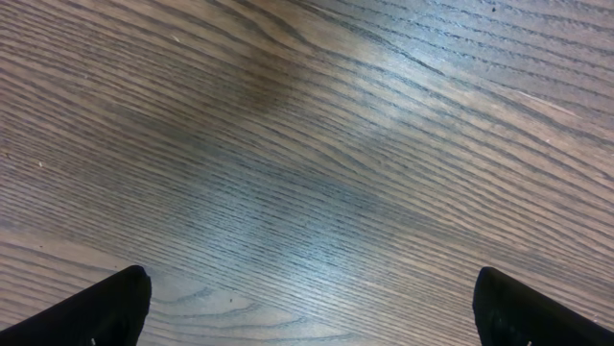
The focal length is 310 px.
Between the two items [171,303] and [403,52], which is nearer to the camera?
[403,52]

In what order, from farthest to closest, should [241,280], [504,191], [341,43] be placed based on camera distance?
1. [241,280]
2. [504,191]
3. [341,43]

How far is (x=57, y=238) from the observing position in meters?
0.18

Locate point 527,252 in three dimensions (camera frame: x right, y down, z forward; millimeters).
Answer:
(121, 43, 170)

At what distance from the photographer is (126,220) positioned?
6.84 inches

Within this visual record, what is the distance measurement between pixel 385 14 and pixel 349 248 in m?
0.12

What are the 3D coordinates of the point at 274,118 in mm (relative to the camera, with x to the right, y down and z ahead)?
(-16, -27, 151)

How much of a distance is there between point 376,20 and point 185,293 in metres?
0.18

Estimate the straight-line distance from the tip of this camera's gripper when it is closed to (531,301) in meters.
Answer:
0.06

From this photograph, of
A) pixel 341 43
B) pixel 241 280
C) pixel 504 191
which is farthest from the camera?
pixel 241 280

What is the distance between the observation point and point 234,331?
0.652 feet

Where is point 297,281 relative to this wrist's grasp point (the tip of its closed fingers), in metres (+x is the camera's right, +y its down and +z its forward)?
(-0.005, 0.029, 0.088)

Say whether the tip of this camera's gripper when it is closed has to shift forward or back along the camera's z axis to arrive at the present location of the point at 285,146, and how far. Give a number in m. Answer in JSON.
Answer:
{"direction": "forward", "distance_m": 0.060}

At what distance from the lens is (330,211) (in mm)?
167

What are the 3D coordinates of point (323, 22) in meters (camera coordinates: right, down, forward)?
(0.007, -0.066, 0.136)

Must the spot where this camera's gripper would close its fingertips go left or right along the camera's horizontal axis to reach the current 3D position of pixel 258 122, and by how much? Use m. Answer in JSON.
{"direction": "left", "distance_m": 0.023}

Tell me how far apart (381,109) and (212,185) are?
0.308ft

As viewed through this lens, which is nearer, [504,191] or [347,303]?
[504,191]

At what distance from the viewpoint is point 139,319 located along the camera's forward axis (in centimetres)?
9.0

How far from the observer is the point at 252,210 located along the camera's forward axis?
16.9cm

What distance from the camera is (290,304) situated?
18.9cm

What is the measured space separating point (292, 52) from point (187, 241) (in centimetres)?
11.8

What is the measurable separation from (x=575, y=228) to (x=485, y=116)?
82 mm

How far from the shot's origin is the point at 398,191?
0.16 m

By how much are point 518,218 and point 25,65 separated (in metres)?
0.26

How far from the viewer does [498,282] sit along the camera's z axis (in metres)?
0.08

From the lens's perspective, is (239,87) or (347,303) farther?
(347,303)
